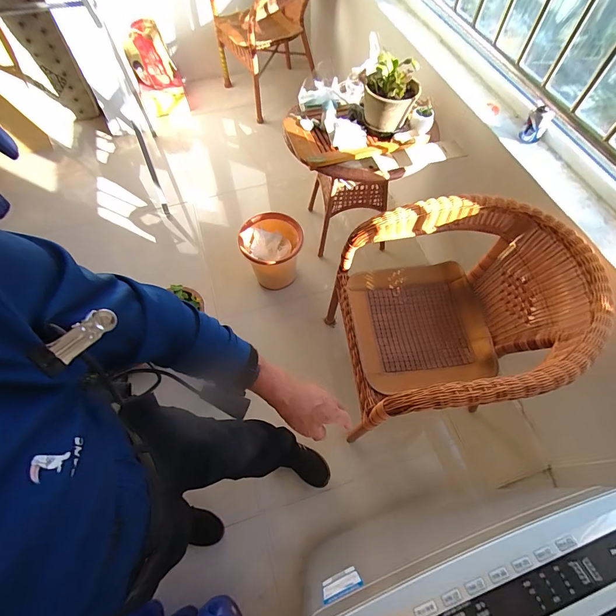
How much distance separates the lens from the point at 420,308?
1164 mm

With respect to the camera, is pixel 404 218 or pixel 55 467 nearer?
pixel 55 467

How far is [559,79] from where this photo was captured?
44.71 inches

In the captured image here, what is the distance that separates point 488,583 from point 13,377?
562mm

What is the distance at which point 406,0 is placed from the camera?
156.3cm

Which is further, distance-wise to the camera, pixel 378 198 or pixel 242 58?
pixel 242 58

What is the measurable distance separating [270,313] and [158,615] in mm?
1166

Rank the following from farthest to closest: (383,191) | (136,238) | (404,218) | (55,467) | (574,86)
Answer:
(136,238) → (383,191) → (574,86) → (404,218) → (55,467)

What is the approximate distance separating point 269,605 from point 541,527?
1.000m

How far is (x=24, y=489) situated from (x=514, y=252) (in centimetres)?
114.4

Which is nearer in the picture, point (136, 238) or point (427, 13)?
point (427, 13)

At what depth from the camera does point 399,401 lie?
79.8 centimetres

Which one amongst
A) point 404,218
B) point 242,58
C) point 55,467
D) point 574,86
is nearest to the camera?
point 55,467

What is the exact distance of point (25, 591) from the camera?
7.83 inches

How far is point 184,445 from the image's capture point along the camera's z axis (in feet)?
1.912

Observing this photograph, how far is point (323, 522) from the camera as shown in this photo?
1181 millimetres

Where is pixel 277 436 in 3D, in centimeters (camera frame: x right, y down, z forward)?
(-10.3, 42.9, 114.1)

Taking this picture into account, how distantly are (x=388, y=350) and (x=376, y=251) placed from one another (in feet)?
2.794

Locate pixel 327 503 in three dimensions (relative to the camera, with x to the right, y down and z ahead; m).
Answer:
(0.069, 0.693, 1.210)

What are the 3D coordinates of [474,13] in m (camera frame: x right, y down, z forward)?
(0.554, -0.981, 1.133)

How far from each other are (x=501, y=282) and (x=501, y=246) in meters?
0.110

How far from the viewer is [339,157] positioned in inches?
47.22

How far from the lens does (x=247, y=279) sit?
5.871 ft
